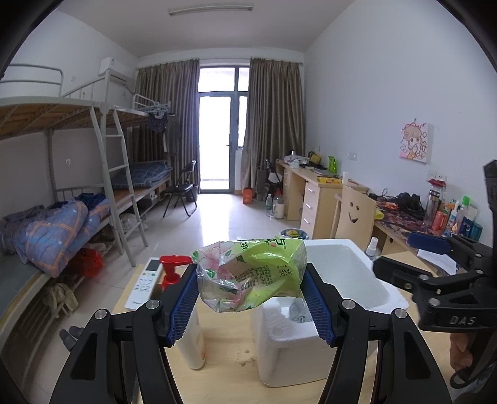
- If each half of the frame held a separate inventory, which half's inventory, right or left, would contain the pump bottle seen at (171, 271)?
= left
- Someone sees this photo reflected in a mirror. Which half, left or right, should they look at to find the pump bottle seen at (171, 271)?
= right
